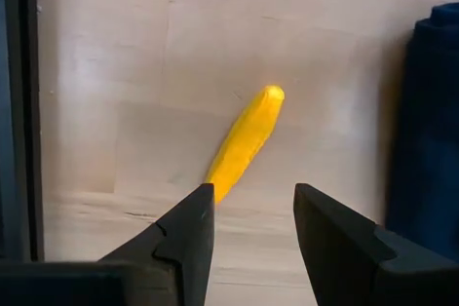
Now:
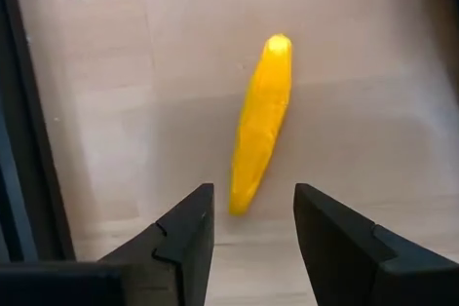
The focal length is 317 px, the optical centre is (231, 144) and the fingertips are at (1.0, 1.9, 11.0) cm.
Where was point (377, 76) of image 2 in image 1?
[333, 133]
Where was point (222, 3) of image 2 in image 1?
[237, 42]
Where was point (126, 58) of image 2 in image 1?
[136, 58]
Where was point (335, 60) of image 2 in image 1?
[310, 115]
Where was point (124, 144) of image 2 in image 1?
[113, 130]
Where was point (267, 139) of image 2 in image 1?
[244, 163]
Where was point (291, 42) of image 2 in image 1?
[284, 95]
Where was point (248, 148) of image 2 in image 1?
[228, 166]
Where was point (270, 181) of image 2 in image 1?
[236, 189]
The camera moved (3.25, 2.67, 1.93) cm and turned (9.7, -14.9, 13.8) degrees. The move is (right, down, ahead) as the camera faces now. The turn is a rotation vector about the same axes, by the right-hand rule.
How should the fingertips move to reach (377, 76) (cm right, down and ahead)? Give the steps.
In image 1: (333, 133)
Lens distortion: small
Without the rotation = (333, 133) rotated by (-9.7, 14.9, -13.8) degrees = (435, 151)
Parallax in y = 151 - 76 = 75 px
Pixels from centre = 151 - 144 = 7 px
Depth = (focal length * move down - pixels from centre * move ahead) / parallax = (317 * 2.67 - 7 * 1.93) / 75 = (846.39 - 13.51) / 75 = 832.88 / 75 = 11.1 cm
Right of the camera = (x - centre x) * depth / focal length = (377 - 231) * 11.1 / 317 = 5.1 cm
Down from the camera = (y - centre y) * depth / focal length = (76 - 144) * 11.1 / 317 = -2.4 cm
From the fingertips = (right, down, depth) - fingertips = (5.1, -2.4, 11.1) - (1.0, 1.9, 11.0) = (4.1, -4.3, 0.1) cm
Would closing now pinch that exact spot? no
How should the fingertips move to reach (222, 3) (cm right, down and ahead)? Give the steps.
In image 1: (237, 42)
Lens distortion: small
Without the rotation = (237, 42) rotated by (-9.7, 14.9, -13.8) degrees = (301, 88)
Parallax in y = 88 - 3 = 85 px
Pixels from centre = 88 - 144 = -56 px
Depth = (focal length * move down - pixels from centre * move ahead) / parallax = (317 * 2.67 - (-56) * 1.93) / 85 = (846.39 - (-108.08)) / 85 = 954.47 / 85 = 11.2 cm
Right of the camera = (x - centre x) * depth / focal length = (222 - 231) * 11.2 / 317 = -0.3 cm
Down from the camera = (y - centre y) * depth / focal length = (3 - 144) * 11.2 / 317 = -5.0 cm
From the fingertips = (right, down, depth) - fingertips = (-0.3, -5.0, 11.2) - (1.0, 1.9, 11.0) = (-1.3, -6.9, 0.2) cm
Would closing now pinch that exact spot? no
